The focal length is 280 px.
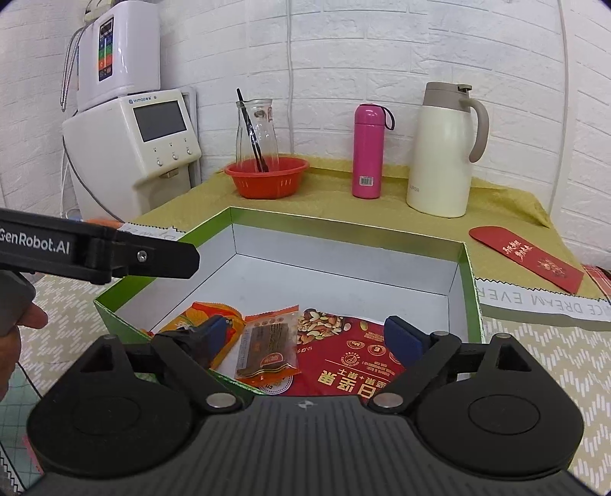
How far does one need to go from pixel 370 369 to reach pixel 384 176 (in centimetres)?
50.5

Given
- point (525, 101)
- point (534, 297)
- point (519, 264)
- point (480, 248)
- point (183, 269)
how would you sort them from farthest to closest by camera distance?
point (525, 101), point (480, 248), point (519, 264), point (534, 297), point (183, 269)

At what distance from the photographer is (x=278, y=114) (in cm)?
63.8

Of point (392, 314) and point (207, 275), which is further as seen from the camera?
point (207, 275)

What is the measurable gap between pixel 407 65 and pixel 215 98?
0.493 m

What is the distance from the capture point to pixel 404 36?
0.456m

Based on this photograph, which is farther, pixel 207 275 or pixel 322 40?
pixel 322 40

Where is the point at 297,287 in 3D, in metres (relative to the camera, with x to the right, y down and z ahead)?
(-0.011, 0.043, 0.309)

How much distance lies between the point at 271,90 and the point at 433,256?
0.563 m

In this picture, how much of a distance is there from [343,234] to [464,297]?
143 mm

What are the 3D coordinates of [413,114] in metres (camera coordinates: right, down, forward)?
(0.230, -0.288, 0.536)

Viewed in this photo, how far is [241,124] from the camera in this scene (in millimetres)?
535

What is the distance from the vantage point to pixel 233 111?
0.671 m

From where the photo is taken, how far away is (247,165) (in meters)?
0.572

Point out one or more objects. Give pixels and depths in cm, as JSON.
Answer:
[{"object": "open green-rimmed box", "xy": [344, 229], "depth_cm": 30.2}, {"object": "red nut bag", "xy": [344, 351], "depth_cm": 20.9}]

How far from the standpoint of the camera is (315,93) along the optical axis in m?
0.587

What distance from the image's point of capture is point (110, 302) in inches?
7.44

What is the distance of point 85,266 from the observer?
8.5 centimetres
